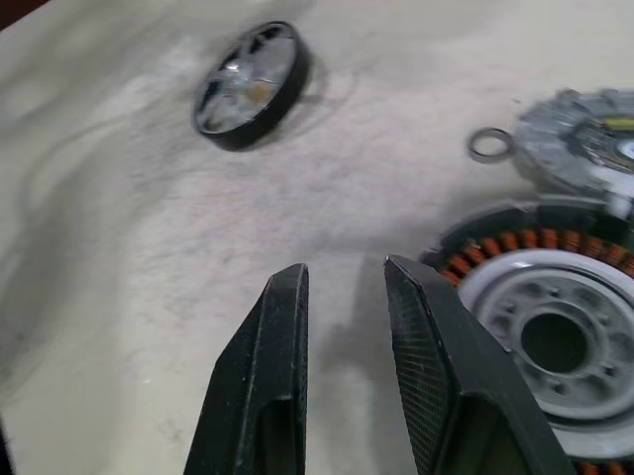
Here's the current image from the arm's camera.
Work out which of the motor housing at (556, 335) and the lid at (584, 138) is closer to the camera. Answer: the motor housing
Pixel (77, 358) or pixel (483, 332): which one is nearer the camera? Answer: pixel (483, 332)
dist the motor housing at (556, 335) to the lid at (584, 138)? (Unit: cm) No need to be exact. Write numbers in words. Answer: eight centimetres
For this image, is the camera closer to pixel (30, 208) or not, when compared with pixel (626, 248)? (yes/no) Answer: no
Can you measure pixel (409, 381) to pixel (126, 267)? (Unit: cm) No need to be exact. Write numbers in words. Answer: eighteen centimetres
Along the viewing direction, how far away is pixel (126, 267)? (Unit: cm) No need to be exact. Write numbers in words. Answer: twenty-one centimetres
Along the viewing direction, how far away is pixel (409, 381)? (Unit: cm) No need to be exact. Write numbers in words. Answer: eight centimetres
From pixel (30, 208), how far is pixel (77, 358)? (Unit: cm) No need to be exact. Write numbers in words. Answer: fourteen centimetres
